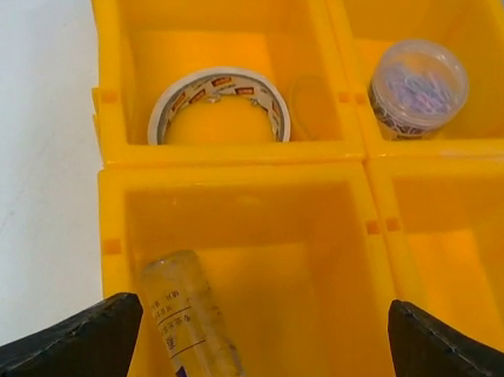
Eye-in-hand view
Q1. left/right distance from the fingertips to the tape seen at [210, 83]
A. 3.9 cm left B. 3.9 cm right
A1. A. 3.9 cm left

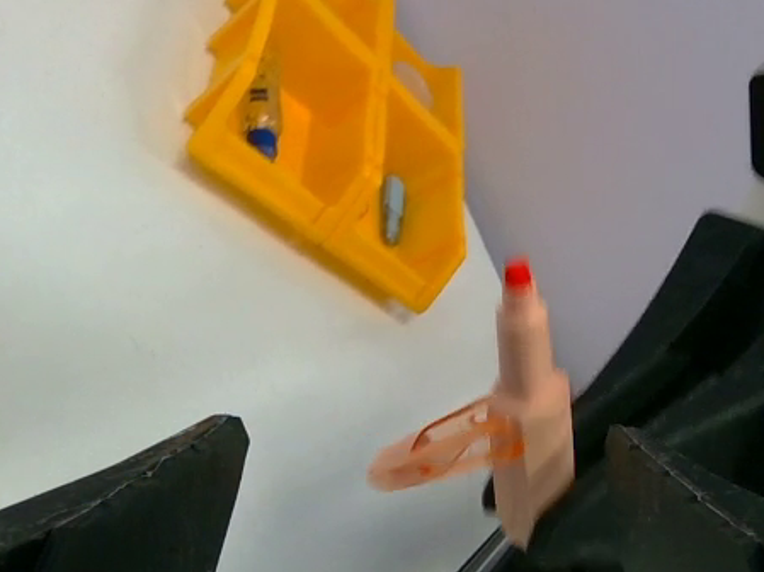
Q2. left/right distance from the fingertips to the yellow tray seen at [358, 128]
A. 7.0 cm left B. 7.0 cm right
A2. A. 7.0 cm left

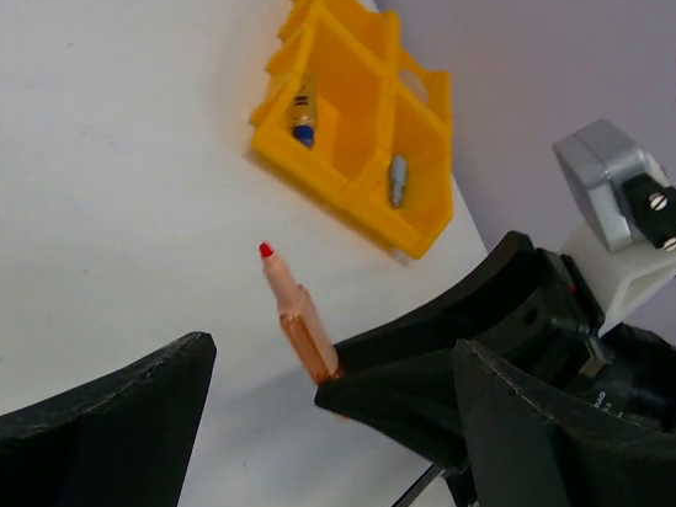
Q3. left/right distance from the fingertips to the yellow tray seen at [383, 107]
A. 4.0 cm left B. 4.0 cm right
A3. B. 4.0 cm right

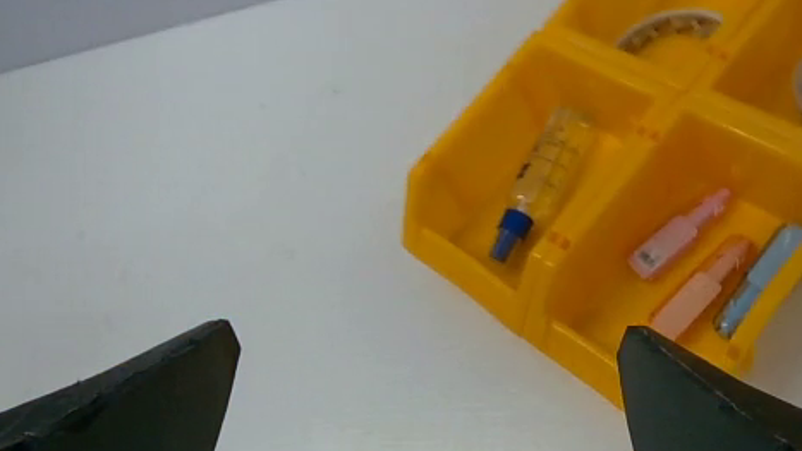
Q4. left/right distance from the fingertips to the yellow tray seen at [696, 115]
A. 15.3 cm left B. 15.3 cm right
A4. B. 15.3 cm right

